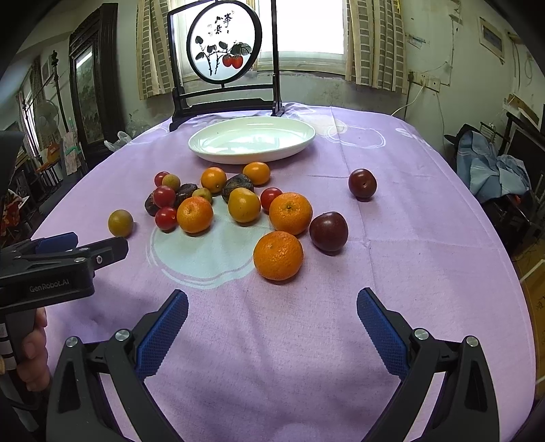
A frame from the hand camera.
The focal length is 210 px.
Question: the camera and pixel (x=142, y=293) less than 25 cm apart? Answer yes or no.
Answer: yes

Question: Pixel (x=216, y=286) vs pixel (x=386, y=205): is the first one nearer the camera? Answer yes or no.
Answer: yes

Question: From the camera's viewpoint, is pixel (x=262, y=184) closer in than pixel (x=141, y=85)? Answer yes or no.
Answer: yes

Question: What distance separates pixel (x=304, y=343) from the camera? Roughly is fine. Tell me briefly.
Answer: 14 cm, roughly.

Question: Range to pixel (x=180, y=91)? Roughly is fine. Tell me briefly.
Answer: Maybe 55 cm.

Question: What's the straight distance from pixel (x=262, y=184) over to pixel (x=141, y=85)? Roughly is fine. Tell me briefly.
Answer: They're about 135 cm apart.

